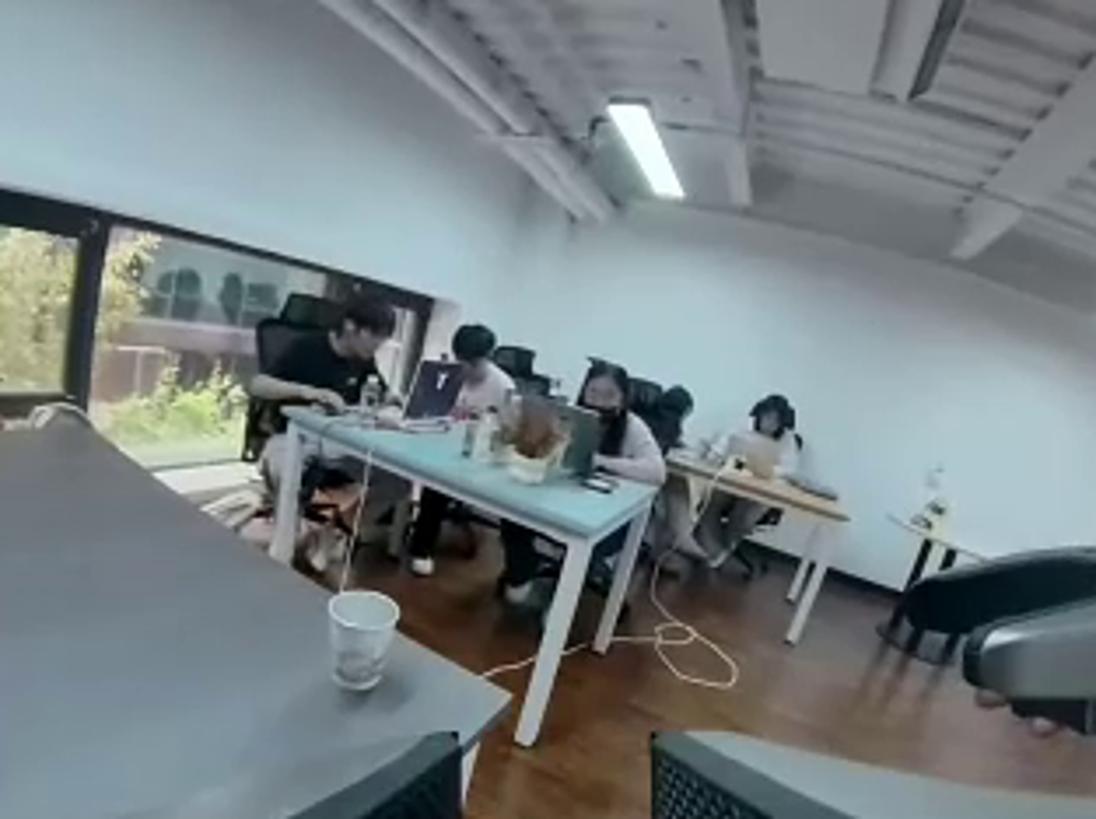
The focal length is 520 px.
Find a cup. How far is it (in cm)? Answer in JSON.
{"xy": [362, 638], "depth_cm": 51.3}
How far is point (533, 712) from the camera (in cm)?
151.8
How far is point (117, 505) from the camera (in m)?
0.738
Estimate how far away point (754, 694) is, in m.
2.162
